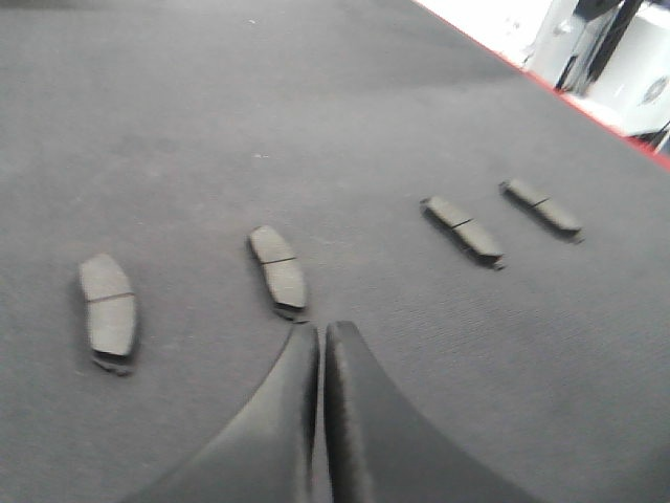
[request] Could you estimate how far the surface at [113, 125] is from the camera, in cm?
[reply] 59.3 centimetres
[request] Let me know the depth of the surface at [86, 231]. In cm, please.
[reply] 46.0 centimetres
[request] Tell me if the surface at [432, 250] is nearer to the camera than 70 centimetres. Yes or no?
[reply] Yes
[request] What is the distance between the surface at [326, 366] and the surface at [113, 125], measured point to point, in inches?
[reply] 22.0 inches
